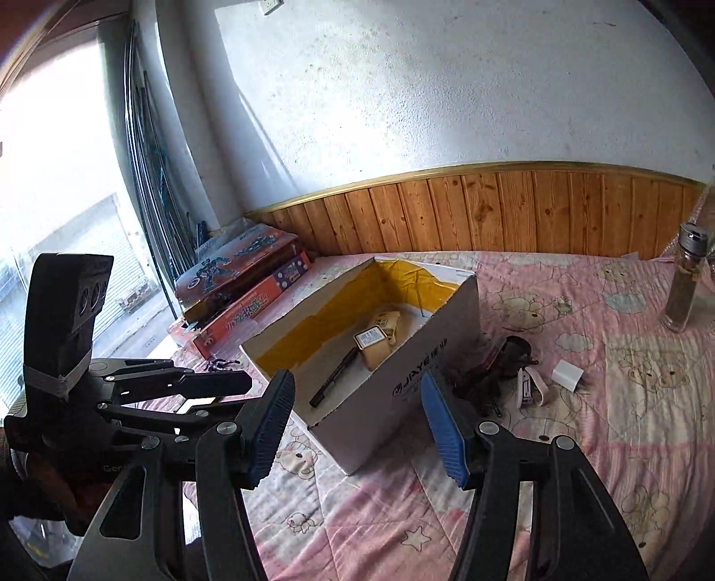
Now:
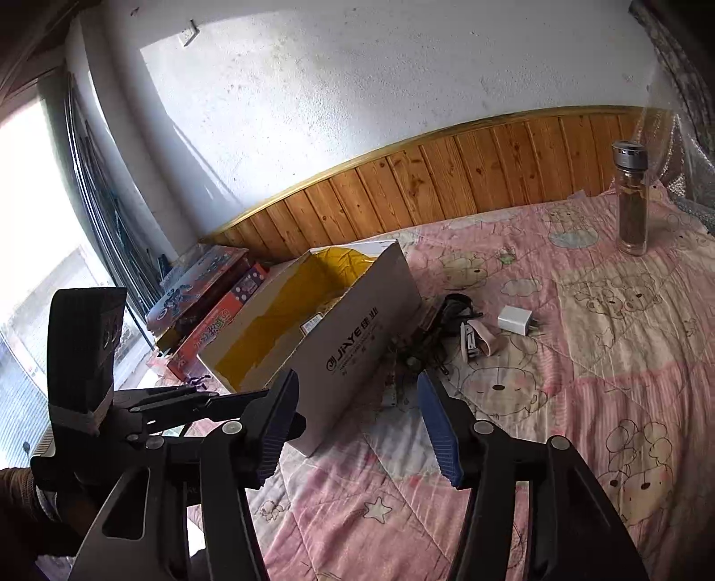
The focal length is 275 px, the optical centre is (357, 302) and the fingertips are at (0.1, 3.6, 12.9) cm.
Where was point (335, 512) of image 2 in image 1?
[372, 536]
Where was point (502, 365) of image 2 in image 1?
[549, 417]
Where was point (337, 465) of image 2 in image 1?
[382, 490]
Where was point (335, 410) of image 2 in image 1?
[384, 434]
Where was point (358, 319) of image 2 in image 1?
[429, 348]
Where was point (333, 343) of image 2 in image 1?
[403, 369]
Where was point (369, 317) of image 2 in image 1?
[439, 347]
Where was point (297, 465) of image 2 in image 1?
[336, 482]
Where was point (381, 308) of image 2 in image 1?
[449, 339]
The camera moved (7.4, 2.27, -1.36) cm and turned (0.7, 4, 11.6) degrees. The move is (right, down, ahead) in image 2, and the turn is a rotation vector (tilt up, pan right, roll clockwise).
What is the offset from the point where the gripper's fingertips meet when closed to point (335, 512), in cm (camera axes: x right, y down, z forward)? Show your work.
Same point in image 1: (372, 536)
Lens distortion: too large to triangulate
Estimated depth ≈ 22.7 cm
Right of the camera ≈ -2.3 cm
Down from the camera ≈ 22.1 cm
From the fingertips = (right, down, depth) − fingertips = (-2.3, 22.1, 22.7) − (0.1, 3.6, 12.9) = (-2.4, 18.5, 9.8) cm
Is that point where the fingertips would close? no
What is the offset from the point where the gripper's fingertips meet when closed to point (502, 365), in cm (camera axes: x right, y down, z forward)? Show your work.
Same point in image 1: (549, 417)
Lens distortion: too large to triangulate
Estimated depth ≈ 28.9 cm
Right of the camera ≈ 17.2 cm
Down from the camera ≈ 7.5 cm
From the fingertips = (right, down, depth) − fingertips = (17.2, 7.5, 28.9) − (0.1, 3.6, 12.9) = (17.1, 3.9, 16.0) cm
Is that point where the fingertips would close? no
